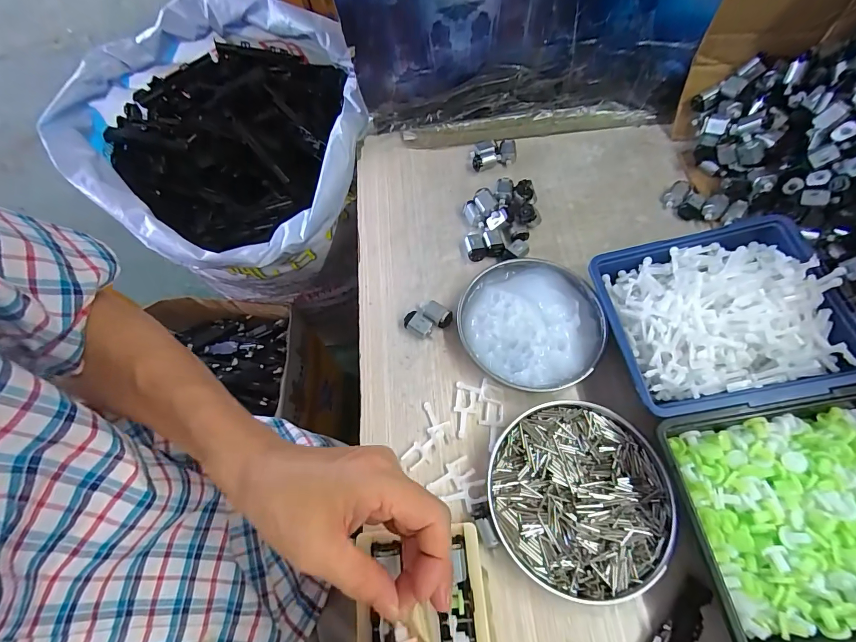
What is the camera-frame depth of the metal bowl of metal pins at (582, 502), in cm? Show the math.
Edges: (583, 401), (583, 604)
True size parallel to the image plane ≈ 15.5 cm
Size in the image = 604 − 401 = 203 px
Focal length ≈ 390 px
Distance = focal length × true size ÷ size in the image = 390 × 15.5 ÷ 203 = 29.8 cm
